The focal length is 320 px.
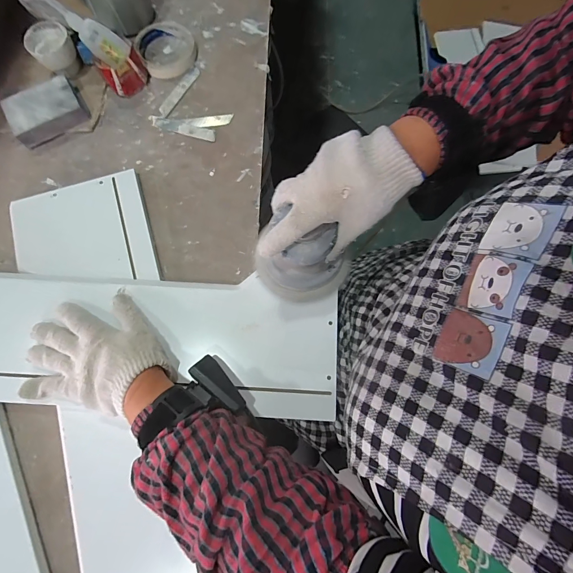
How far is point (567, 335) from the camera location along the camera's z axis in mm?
163

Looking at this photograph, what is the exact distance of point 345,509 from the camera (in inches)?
8.93

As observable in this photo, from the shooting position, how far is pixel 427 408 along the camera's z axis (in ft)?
0.622

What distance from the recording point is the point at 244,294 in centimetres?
39.4

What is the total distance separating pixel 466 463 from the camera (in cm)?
16.4

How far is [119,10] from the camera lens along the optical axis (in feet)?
1.628

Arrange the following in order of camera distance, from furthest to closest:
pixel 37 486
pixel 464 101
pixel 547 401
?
pixel 37 486 → pixel 464 101 → pixel 547 401

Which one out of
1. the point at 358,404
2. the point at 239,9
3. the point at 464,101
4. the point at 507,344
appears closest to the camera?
the point at 507,344

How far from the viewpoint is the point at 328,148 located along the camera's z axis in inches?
12.22

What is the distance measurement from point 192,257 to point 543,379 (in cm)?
38.3

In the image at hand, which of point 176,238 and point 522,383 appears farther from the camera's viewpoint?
point 176,238

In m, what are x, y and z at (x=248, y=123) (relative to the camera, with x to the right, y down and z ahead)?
(-0.057, -0.244, 0.491)

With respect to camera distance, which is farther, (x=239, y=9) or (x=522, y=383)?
(x=239, y=9)

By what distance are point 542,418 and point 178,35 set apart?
0.667m

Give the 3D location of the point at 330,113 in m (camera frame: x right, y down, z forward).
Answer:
(0.200, -0.789, 1.503)

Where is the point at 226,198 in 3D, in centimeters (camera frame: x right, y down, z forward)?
(-8.5, -12.3, 45.9)

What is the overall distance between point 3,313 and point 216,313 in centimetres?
26.3

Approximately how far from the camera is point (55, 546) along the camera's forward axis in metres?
0.348

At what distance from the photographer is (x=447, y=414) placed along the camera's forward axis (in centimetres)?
18.2

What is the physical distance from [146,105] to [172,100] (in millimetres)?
40

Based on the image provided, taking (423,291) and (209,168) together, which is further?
(209,168)

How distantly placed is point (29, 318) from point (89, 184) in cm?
19.3

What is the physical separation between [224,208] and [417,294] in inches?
12.12
